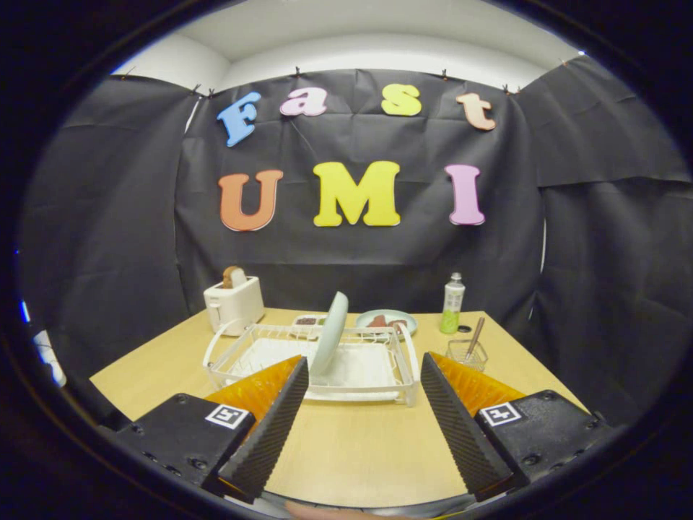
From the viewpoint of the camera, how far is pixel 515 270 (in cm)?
85.1

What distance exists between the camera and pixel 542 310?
0.770 metres

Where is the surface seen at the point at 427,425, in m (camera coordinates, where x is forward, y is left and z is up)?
(0.275, -0.129, -0.320)

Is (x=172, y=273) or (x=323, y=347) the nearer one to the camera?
(x=323, y=347)

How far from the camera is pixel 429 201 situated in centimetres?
85.7

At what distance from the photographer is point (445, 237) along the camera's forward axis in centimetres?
87.6

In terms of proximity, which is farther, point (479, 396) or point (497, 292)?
point (497, 292)

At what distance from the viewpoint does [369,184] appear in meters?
0.871

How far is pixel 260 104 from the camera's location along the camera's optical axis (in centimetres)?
80.5

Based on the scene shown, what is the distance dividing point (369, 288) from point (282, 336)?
1.415 ft

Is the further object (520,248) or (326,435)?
(520,248)

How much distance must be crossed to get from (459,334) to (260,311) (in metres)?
0.668

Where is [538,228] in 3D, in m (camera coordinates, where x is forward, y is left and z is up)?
(0.804, -0.890, 0.180)

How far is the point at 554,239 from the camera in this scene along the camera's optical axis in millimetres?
717

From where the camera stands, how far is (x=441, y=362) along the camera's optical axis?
0.117 m

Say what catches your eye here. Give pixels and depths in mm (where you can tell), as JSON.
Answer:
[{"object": "pale green plate", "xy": [330, 333]}, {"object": "white wire dish rack", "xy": [402, 361]}, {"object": "brown-handled spoon", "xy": [474, 338]}, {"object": "white toaster", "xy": [234, 304], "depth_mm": 604}, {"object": "bottle", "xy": [452, 302], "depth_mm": 623}, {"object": "wooden table", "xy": [343, 448]}]

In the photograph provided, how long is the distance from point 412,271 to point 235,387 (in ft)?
2.897

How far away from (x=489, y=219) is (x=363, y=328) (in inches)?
29.46
